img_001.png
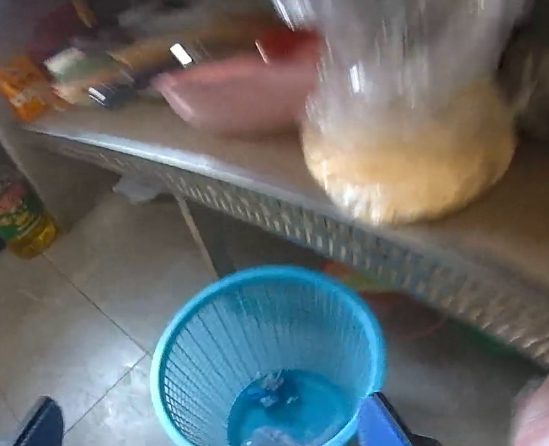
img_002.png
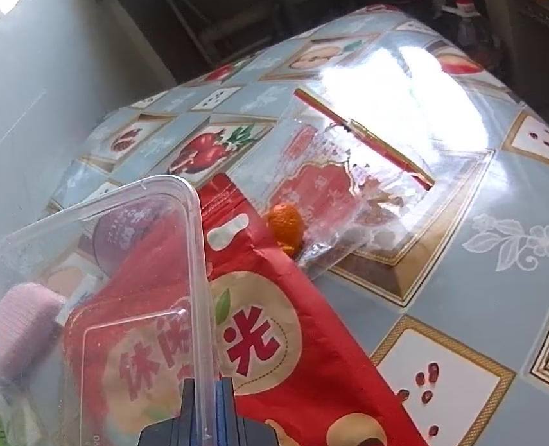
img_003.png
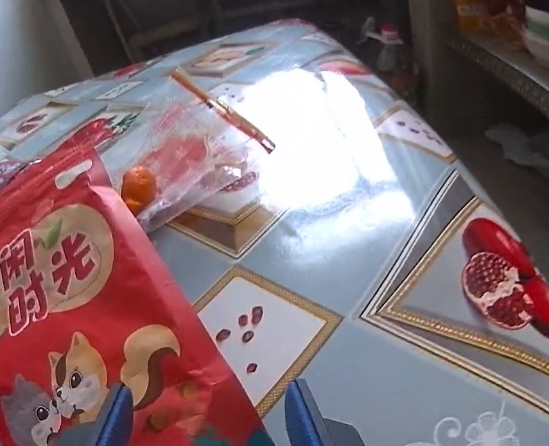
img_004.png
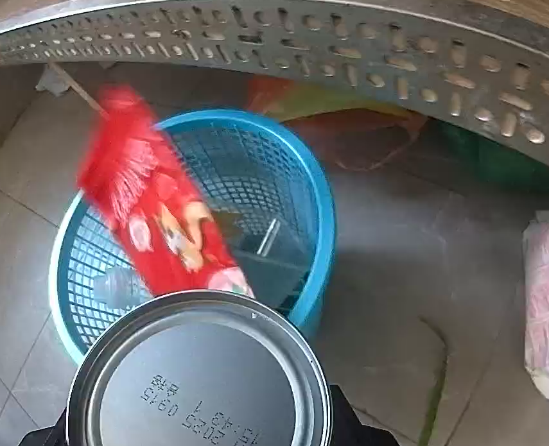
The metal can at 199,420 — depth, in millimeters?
81
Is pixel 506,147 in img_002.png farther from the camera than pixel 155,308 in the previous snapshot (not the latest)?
yes
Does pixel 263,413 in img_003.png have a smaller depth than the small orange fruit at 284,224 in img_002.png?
yes
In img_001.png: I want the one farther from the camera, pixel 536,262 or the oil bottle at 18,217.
oil bottle at 18,217
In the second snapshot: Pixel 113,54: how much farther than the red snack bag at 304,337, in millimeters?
765
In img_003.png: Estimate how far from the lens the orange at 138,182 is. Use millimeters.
236
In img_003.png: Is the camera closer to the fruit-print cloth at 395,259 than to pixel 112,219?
no
